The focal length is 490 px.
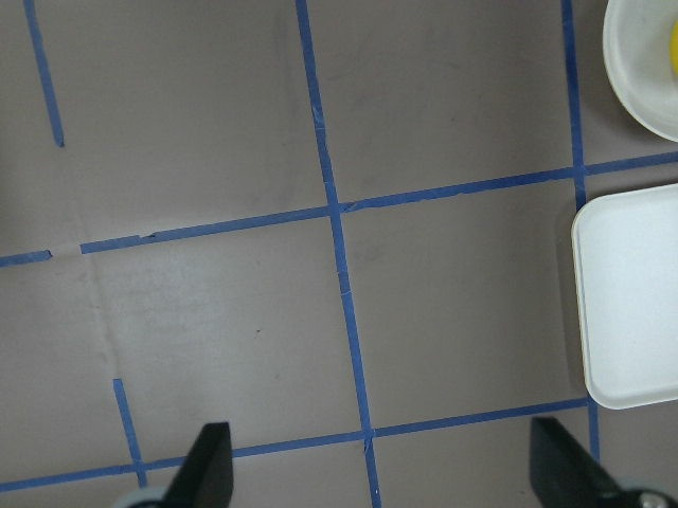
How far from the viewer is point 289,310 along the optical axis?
1.618 feet

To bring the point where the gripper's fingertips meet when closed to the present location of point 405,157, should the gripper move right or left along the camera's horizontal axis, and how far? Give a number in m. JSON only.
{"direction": "right", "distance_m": 0.049}

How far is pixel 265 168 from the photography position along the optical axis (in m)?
0.467

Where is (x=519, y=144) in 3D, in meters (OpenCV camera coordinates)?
(0.168, -0.103, 0.465)

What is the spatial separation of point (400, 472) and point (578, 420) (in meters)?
0.195

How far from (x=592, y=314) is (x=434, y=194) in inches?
7.94

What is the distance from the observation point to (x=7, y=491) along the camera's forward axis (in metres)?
0.529

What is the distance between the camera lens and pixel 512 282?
0.489m

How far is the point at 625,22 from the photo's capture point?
0.440 m

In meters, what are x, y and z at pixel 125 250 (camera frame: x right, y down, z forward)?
(-0.210, -0.004, 0.480)

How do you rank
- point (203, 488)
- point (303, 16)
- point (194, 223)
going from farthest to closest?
point (194, 223), point (303, 16), point (203, 488)

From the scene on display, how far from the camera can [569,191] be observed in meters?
0.473

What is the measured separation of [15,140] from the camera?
46.0cm

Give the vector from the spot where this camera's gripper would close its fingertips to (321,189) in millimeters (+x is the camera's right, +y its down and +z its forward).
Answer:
(-31, -119, 311)

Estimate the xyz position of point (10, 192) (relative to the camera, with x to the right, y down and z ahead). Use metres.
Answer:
(-0.317, -0.059, 0.469)

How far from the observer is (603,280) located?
1.597ft

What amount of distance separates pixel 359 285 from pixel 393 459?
19.5 centimetres

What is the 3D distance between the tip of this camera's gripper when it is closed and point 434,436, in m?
0.394

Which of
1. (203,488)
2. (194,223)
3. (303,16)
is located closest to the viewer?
(203,488)

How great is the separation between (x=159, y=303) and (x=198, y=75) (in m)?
0.222

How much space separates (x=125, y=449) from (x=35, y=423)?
0.097m

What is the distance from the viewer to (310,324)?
0.496 m

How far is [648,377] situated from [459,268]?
23.2 cm

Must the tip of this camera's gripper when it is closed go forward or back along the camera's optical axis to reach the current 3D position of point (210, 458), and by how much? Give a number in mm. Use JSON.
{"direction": "back", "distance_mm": 35}

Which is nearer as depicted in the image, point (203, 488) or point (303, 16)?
point (203, 488)

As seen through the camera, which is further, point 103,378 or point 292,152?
point 103,378
